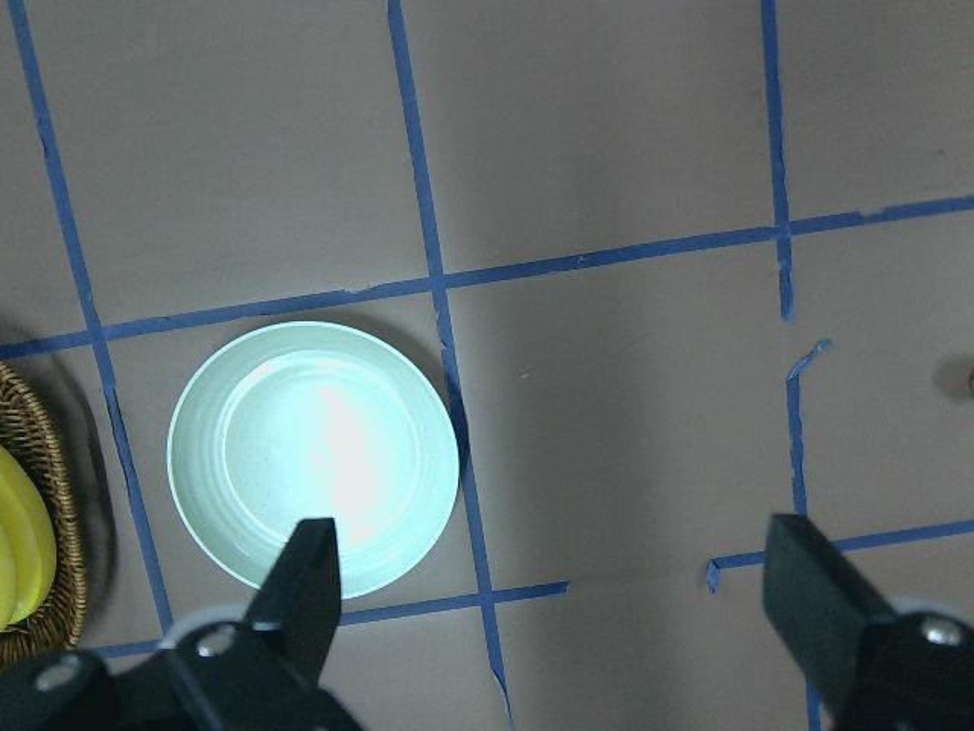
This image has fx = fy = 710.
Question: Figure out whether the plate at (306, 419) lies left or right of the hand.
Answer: left

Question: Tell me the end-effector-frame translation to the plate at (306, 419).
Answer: left 15.3 cm, down 7.0 cm, forward 32.7 cm

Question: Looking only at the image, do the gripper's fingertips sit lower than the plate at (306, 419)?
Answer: yes

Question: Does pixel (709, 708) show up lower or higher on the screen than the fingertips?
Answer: lower

